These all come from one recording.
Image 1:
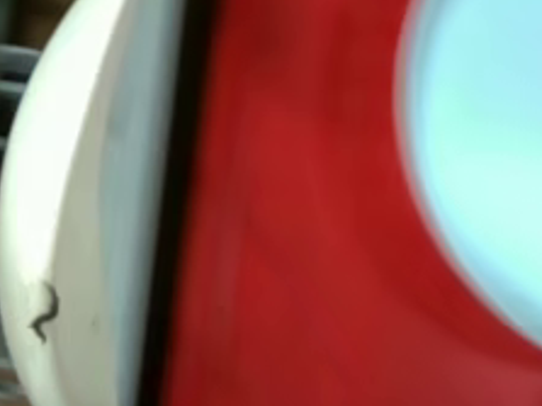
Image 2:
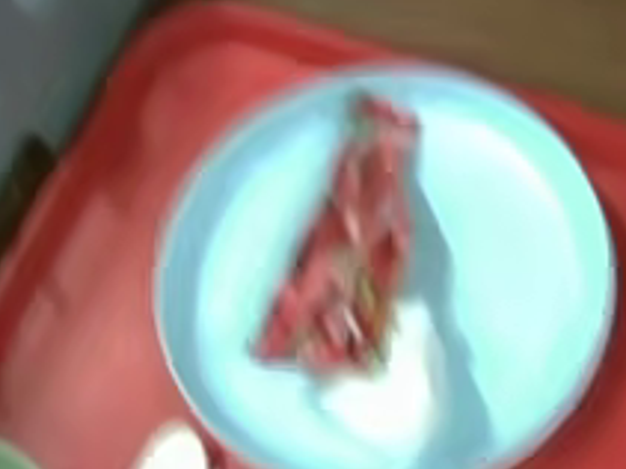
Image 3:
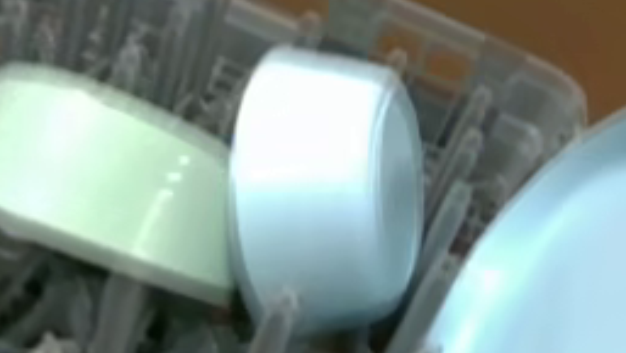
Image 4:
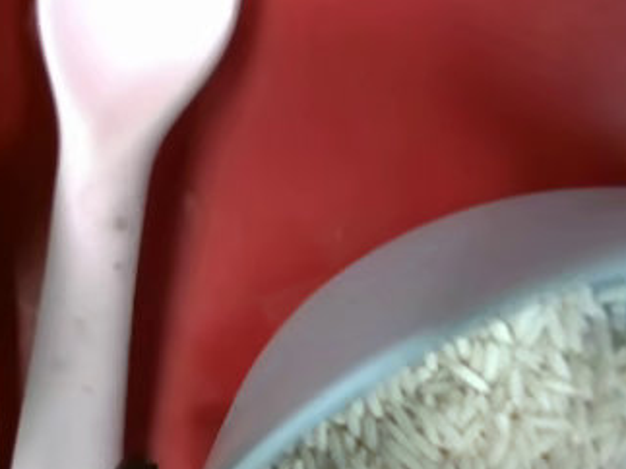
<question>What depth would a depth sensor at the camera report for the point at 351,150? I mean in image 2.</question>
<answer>41.3 centimetres</answer>
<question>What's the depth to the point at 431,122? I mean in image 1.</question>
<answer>29.3 centimetres</answer>
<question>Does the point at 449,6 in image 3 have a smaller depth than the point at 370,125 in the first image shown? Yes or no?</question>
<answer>No</answer>
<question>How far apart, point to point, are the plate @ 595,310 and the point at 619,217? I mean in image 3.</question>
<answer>4.6 centimetres</answer>
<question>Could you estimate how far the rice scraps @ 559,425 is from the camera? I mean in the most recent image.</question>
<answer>10.6 centimetres</answer>
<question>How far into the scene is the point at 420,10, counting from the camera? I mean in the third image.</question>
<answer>48.2 centimetres</answer>
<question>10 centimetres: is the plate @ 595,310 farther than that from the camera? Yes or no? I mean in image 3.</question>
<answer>Yes</answer>
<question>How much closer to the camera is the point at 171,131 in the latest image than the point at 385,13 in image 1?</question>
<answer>21.4 centimetres</answer>
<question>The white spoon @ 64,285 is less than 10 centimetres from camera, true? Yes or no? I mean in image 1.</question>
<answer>Yes</answer>
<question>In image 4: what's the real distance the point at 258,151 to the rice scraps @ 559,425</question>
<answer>6.3 centimetres</answer>
